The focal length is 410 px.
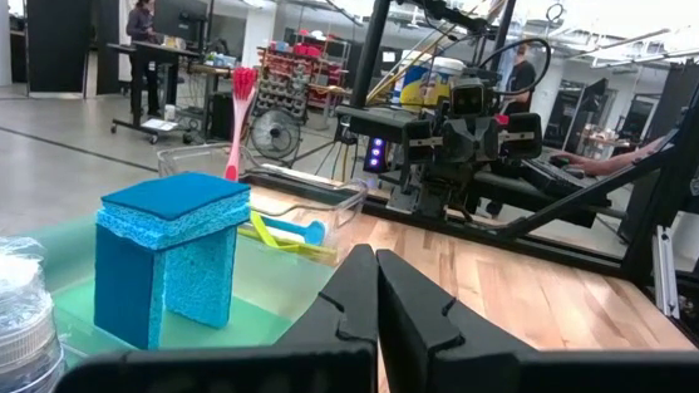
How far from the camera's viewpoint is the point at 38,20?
3.42 meters

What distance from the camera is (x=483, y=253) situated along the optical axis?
0.53m

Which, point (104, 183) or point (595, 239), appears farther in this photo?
point (104, 183)

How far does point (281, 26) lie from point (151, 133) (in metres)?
1.60

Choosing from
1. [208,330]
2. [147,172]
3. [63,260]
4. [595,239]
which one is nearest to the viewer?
[208,330]

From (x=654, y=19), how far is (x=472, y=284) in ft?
12.50

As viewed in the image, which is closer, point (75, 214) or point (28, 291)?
point (28, 291)

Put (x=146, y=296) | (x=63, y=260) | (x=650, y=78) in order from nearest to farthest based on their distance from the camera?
(x=146, y=296), (x=63, y=260), (x=650, y=78)

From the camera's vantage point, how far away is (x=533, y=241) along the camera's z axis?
0.61 meters

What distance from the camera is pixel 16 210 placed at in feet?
6.50

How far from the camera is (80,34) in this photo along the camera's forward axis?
3.65 m

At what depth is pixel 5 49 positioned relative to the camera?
3.75 meters

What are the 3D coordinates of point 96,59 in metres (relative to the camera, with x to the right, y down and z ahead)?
(-2.506, -1.352, 3.928)

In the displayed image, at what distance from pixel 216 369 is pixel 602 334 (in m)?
0.47

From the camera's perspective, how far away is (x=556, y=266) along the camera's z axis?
53.3 centimetres

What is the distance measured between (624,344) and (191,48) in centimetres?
391.1

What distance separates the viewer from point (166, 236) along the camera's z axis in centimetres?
28.3

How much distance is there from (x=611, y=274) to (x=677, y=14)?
3619 mm

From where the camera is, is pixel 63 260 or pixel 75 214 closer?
pixel 63 260

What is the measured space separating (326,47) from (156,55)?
4.882ft

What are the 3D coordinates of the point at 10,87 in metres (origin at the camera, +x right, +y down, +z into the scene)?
(-3.336, -1.075, 3.890)

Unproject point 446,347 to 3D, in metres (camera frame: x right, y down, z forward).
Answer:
(0.014, 0.022, 0.060)

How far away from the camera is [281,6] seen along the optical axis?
3.88m
